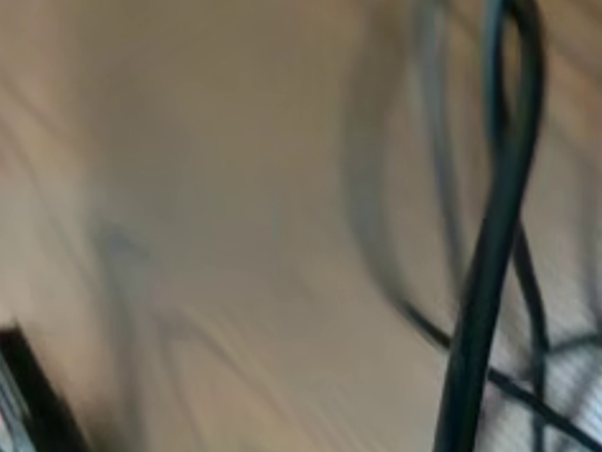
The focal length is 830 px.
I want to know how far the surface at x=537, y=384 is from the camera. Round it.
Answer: approximately 0.24 m
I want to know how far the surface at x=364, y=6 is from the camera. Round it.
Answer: approximately 0.29 m
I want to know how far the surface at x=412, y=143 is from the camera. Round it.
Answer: approximately 0.28 m
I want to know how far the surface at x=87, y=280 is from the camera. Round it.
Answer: approximately 0.56 m
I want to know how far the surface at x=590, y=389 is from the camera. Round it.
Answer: approximately 0.22 m
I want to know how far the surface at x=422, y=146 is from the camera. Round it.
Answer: approximately 0.27 m
